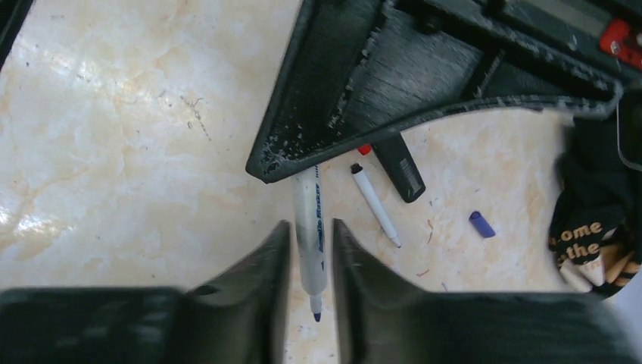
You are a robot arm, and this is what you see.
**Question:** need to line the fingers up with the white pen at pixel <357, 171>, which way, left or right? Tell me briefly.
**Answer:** Hmm, right.

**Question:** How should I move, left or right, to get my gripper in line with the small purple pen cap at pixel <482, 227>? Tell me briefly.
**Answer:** Looks like right.

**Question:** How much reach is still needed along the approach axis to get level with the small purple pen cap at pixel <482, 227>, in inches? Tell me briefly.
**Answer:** Close to 3.7 inches.

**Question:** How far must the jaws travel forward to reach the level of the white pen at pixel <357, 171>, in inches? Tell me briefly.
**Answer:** 3.7 inches more.

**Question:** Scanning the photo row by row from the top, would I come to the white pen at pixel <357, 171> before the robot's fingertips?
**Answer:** Yes.

